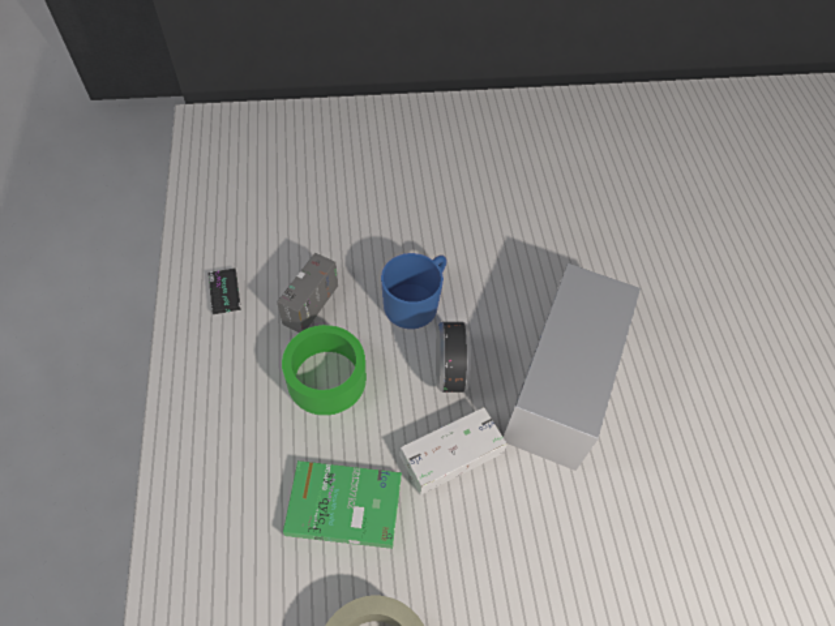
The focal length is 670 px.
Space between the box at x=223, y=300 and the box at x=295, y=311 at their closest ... 2 in
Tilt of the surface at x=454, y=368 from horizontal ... 47°
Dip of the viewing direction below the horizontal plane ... 58°
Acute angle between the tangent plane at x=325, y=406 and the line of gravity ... 0°
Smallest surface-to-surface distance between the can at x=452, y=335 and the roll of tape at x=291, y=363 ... 3 in
